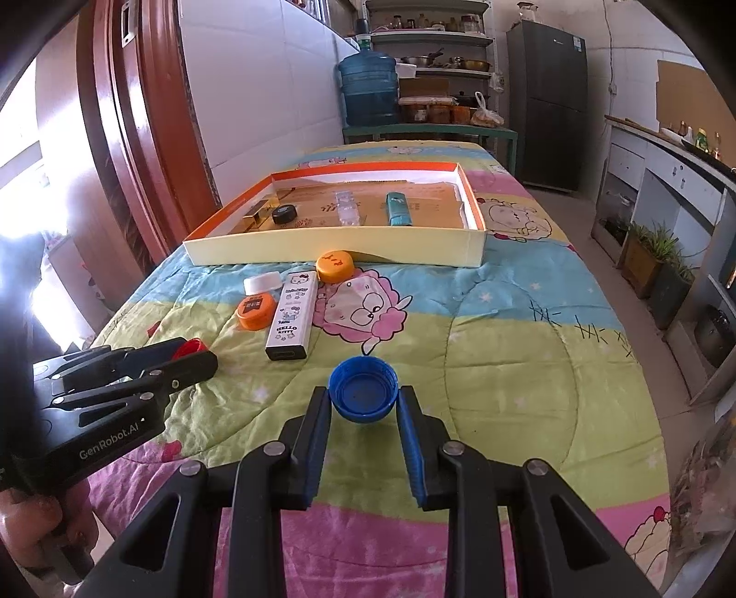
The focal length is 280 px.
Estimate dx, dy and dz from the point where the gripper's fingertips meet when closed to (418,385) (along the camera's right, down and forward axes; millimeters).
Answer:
(27, -3, 17)

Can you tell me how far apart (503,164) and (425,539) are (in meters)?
2.718

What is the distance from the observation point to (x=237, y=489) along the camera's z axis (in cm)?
5.7

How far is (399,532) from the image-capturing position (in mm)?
93

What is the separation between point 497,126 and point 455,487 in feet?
4.807

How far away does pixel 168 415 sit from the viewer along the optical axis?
0.474 feet

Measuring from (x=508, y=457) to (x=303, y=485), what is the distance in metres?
0.098

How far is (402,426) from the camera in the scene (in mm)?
97

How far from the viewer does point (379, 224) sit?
10.98 inches

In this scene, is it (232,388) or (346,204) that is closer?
(232,388)

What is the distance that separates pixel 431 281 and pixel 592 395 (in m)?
0.140

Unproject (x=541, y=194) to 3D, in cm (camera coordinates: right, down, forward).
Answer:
(136.7, -98.8, 172.7)

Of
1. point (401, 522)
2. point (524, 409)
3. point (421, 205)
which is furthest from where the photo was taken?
point (421, 205)

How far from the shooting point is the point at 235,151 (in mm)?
432

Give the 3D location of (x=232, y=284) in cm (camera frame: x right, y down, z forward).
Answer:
(-12.2, -3.4, 23.6)

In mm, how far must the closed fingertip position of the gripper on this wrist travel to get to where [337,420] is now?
22

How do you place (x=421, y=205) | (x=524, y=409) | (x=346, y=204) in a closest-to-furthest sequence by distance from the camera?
(x=524, y=409)
(x=346, y=204)
(x=421, y=205)

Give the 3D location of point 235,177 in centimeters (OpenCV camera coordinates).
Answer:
(-24.9, -27.5, 44.9)

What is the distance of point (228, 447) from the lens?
0.421ft

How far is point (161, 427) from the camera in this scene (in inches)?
3.72

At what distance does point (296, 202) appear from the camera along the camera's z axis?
351 millimetres

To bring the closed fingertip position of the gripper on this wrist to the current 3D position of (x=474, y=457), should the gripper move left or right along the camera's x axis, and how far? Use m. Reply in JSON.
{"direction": "right", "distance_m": 0.030}

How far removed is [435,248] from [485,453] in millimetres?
153

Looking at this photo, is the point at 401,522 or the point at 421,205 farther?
the point at 421,205

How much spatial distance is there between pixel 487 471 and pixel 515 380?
3.61 inches

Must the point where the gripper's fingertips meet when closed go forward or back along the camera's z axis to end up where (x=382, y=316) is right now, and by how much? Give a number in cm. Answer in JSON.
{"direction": "forward", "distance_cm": 5.7}

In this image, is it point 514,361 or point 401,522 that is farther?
point 514,361
